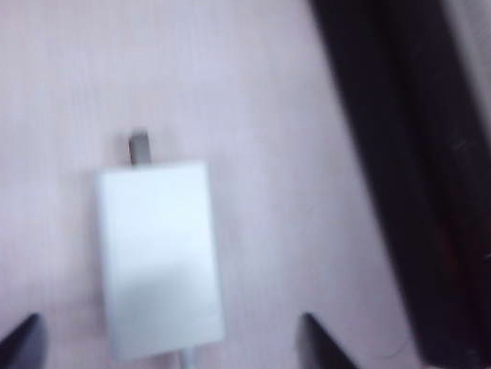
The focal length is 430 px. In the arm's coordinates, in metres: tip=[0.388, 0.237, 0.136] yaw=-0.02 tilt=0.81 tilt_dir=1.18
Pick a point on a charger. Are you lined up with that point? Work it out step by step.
Charger: at (158, 255)
Going straight down, the gripper lands at: (127, 285)
Gap right in the picture ≈ 0.011 m
Gap up in the picture ≈ 0.010 m
Picture right, in the arm's axes = (cos(yaw), sin(yaw)) = (cos(-0.02), sin(-0.02)) = (1.000, -0.020)
Picture up, in the arm's axes = (-sin(yaw), cos(yaw)) = (0.020, 1.000)
Move = gap right * picture right + gap up * picture up = 0.011 * (1.000, -0.020) + 0.010 * (0.020, 1.000) = (0.011, 0.010) m
Target = tip + move = (0.388, 0.237) + (0.011, 0.010) = (0.399, 0.247) m
Distance to move = sqrt(0.011^2 + 0.010^2) = 0.015 m
Lined up (within 0.02 m)? 0.015 < 0.02, so yes
